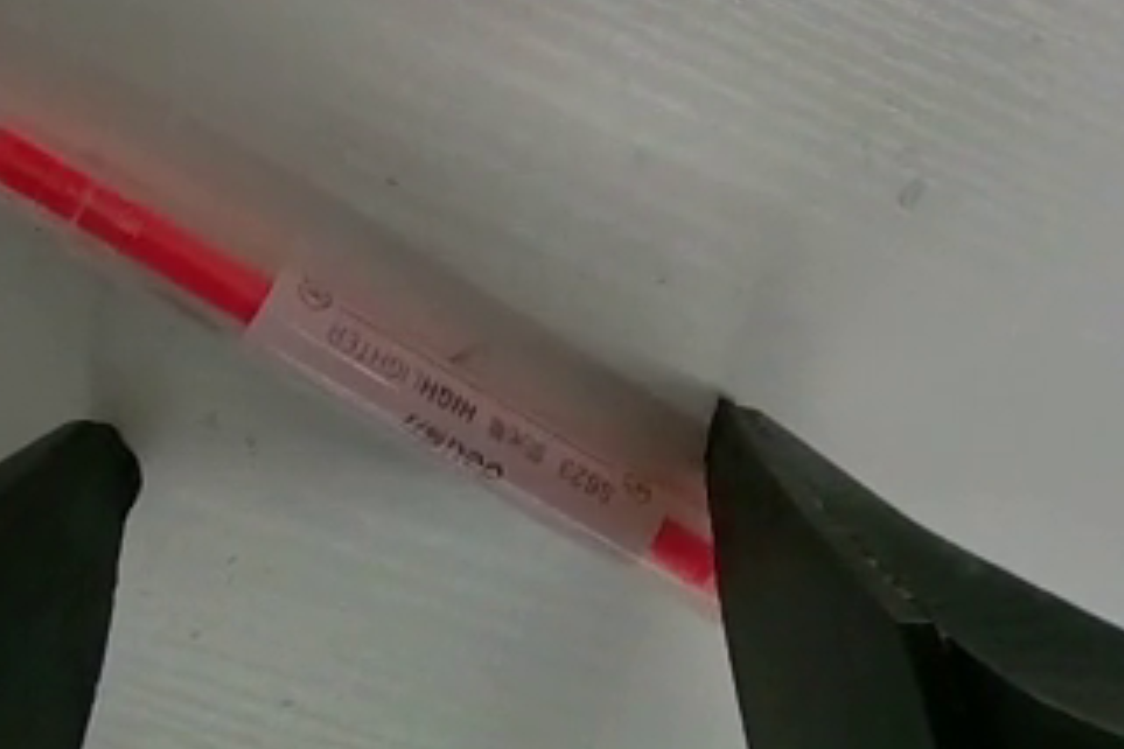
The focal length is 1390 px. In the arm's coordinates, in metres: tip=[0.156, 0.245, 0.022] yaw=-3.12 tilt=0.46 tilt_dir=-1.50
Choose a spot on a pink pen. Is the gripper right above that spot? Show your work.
Pink pen: pixel (327, 334)
Going straight down, the gripper lands at: (413, 442)
Gap right in the picture ≈ -0.009 m
Gap up in the picture ≈ 0.013 m
Picture right, in the arm's axes = (cos(yaw), sin(yaw)) = (cos(-3.12), sin(-3.12)) = (-1.000, -0.022)
Picture up, in the arm's axes = (-sin(yaw), cos(yaw)) = (0.022, -1.000)
Move = gap right · picture right + gap up · picture up = -0.009 · (-1.000, -0.022) + 0.013 · (0.022, -1.000) = (0.009, -0.013) m
Goal = tip + move = (0.156, 0.245) + (0.009, -0.013) = (0.165, 0.232) m
Distance to move = √(0.009² + (-0.013)²) = 0.016 m
Lined up (within 0.02 m)? 0.016 < 0.02, so yes
